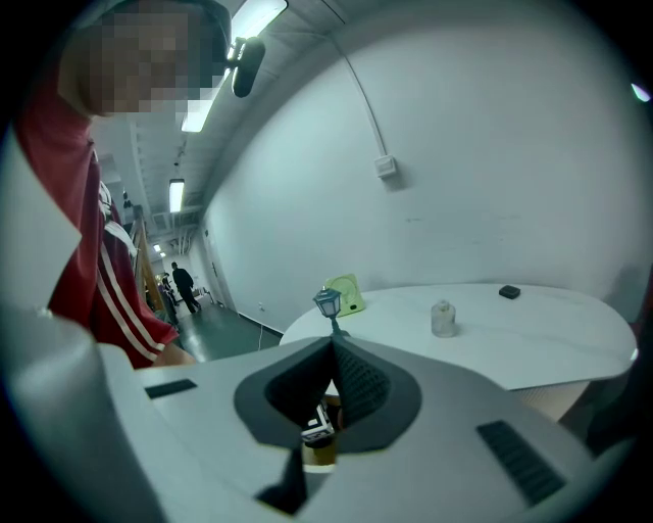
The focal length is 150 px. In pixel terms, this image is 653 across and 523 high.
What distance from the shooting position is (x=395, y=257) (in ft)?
2.469

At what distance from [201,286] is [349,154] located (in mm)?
7329

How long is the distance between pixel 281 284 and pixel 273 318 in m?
0.606

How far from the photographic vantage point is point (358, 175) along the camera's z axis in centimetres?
74.5

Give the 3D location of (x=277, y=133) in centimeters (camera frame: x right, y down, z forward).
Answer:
(-41.4, -101.6, 99.4)

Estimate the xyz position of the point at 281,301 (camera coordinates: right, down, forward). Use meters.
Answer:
(-0.495, 0.433, 1.530)

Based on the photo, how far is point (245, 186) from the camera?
4.668ft

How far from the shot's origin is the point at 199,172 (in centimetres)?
189.9

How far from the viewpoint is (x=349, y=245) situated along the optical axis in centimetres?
89.2

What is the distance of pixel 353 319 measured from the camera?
58.9cm

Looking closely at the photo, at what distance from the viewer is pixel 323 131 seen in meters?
0.775

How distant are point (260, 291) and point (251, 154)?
151.5 centimetres

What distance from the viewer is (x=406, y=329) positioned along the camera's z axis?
0.446 meters

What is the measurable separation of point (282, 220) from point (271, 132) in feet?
2.518

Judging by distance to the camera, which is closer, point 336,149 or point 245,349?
point 336,149

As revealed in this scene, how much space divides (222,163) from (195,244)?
3.929m

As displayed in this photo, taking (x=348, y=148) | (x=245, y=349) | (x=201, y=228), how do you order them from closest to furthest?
(x=348, y=148), (x=245, y=349), (x=201, y=228)

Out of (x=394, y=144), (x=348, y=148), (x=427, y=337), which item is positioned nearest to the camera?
(x=427, y=337)

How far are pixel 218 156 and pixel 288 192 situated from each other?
5.989 ft

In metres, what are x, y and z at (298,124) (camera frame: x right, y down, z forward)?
(-0.212, -0.950, 0.858)

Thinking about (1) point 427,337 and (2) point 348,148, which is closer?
(1) point 427,337

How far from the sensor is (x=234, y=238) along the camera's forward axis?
188.0 centimetres
